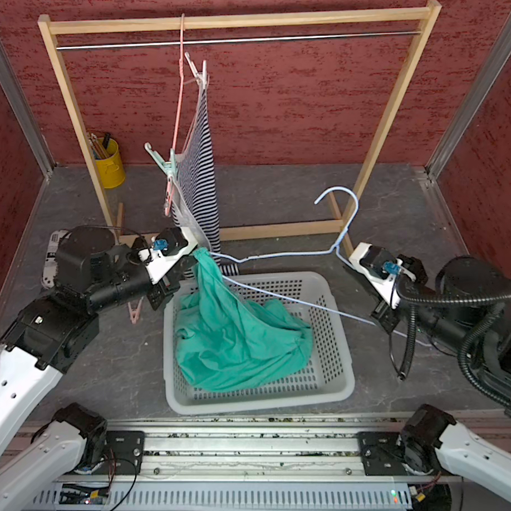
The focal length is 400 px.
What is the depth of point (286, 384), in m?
0.833
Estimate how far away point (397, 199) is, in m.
1.167
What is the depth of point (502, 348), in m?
0.440
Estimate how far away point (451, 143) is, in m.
1.172
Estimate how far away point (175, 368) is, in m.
0.772
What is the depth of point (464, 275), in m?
0.446
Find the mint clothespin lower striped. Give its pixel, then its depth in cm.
(170, 167), 60.7 cm
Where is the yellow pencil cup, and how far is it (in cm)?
(112, 175), 112.3 cm
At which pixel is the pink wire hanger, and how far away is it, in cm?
(168, 198), 59.5 cm
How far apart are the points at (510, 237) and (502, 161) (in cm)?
18.5
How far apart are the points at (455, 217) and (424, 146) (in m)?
0.227
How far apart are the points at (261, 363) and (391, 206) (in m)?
0.612
